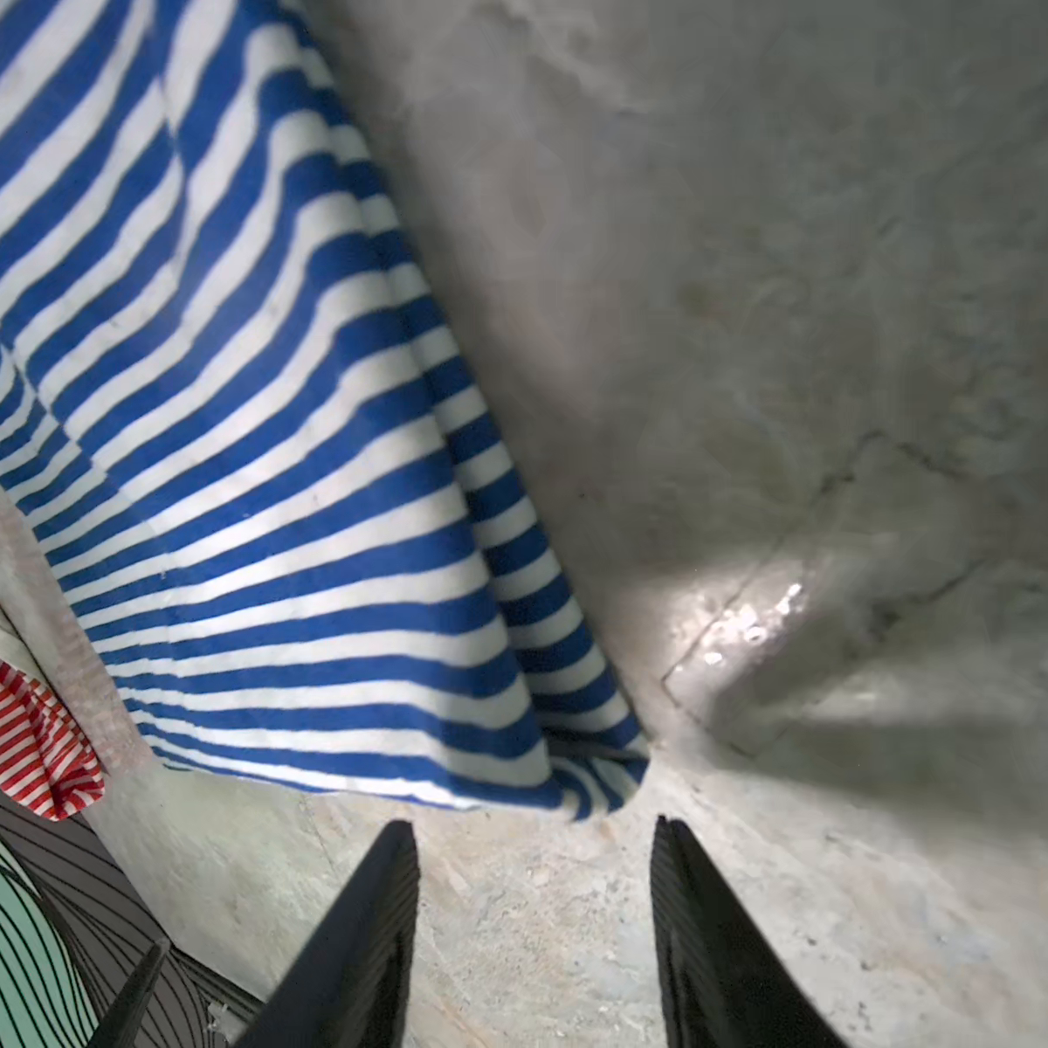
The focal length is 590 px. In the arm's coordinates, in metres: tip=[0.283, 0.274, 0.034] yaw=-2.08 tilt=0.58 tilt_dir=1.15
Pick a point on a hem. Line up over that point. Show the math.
Hem: at (596, 789)
Where the gripper would land: (557, 798)
Error right in the image ~ 0.006 m
Error up in the image ~ 0.002 m
Image right, in the arm's axes = (cos(yaw), sin(yaw)) = (cos(-2.08), sin(-2.08)) = (-0.487, -0.873)
Image up, in the arm's axes = (-sin(yaw), cos(yaw)) = (0.873, -0.487)
Move = error right * image right + error up * image up = 0.006 * (-0.487, -0.873) + 0.002 * (0.873, -0.487) = (-0.001, -0.006) m
Goal = tip + move = (0.283, 0.274) + (-0.001, -0.006) = (0.282, 0.268) m
Length of the move = sqrt((-0.001)**2 + (-0.006)**2) = 0.006 m
Lined up to begin with (within 0.02 m)? 0.006 < 0.02, so yes
